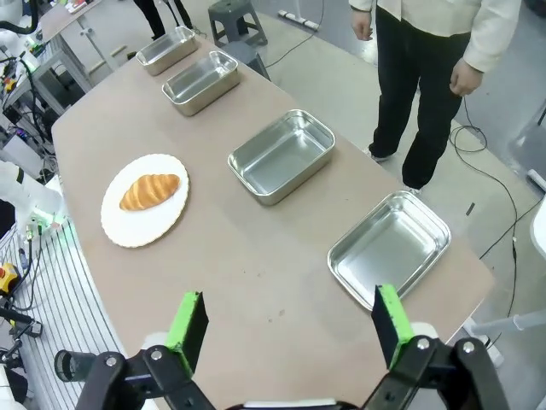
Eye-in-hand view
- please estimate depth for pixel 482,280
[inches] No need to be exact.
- 17 in.
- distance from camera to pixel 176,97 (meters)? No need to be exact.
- 0.74 m.
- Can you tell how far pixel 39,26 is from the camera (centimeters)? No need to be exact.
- 139 cm.
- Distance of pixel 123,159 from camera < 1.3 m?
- Yes.
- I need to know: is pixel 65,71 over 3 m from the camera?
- No.
